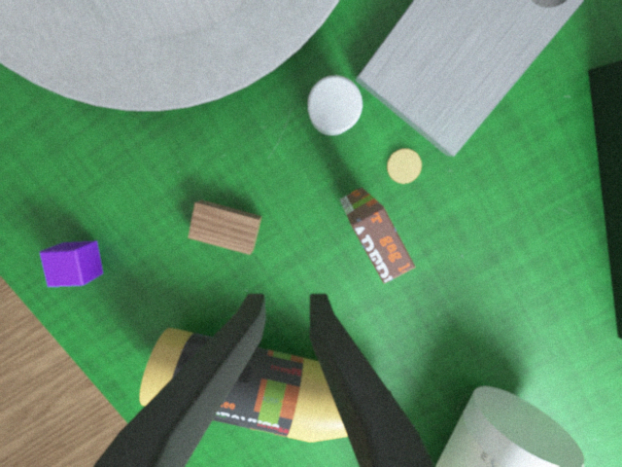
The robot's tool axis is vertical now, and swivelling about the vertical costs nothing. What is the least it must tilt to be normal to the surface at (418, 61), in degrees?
0
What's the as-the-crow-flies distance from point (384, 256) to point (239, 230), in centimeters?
9.5
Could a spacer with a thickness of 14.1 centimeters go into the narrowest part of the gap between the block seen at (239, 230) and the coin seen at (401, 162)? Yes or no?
No
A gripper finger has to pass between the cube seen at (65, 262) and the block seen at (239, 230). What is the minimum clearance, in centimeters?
6.1
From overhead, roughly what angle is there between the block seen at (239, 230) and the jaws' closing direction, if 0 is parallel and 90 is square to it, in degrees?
15
